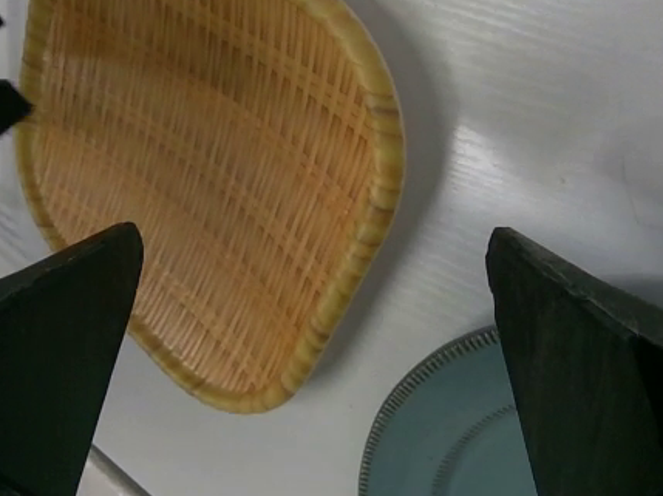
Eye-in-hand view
**Which direction, right or left, gets the teal-grey plate at (x=447, y=470) over to the woven tan plate at (x=214, y=96)?**
Left.

**When the teal-grey plate at (x=447, y=470) is moved to the woven tan plate at (x=214, y=96), is the motion up or down in the image?**
Up.

**After a forward step of 4 cm, would the gripper's fingertips sit beyond the woven tan plate at (x=214, y=96)? Reply YES or NO.**
NO.

